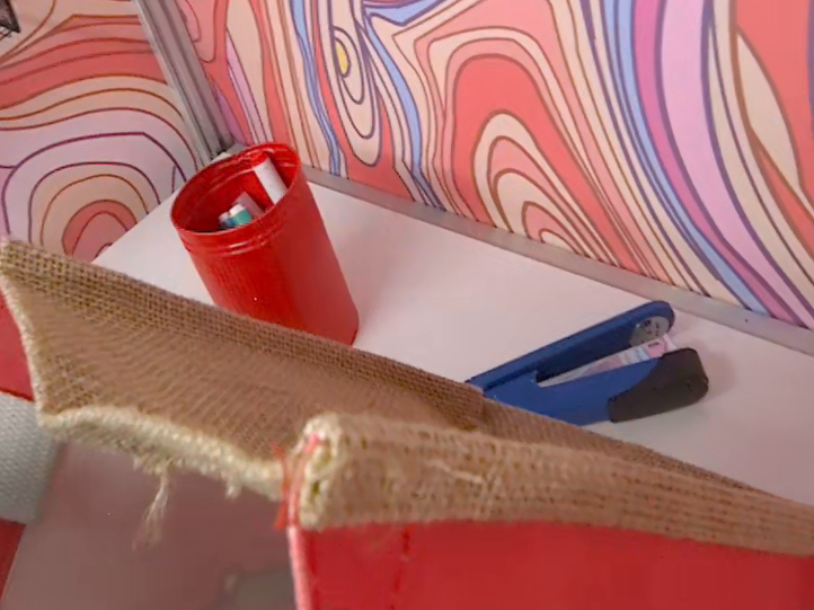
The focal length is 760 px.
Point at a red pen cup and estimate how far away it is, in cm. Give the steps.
Position in the image: (266, 266)
Opposite edges: (204, 282), (328, 235)
Span in pixels = √((328 − 204)² + (282 − 235)²) = 133 px
True span ≈ 9.9 cm
Distance from the camera = focal length × true span / span in pixels = 760 × 9.9 / 133 = 56.6 cm
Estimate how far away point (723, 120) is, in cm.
50.7
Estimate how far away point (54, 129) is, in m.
0.856
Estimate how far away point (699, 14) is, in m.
0.481
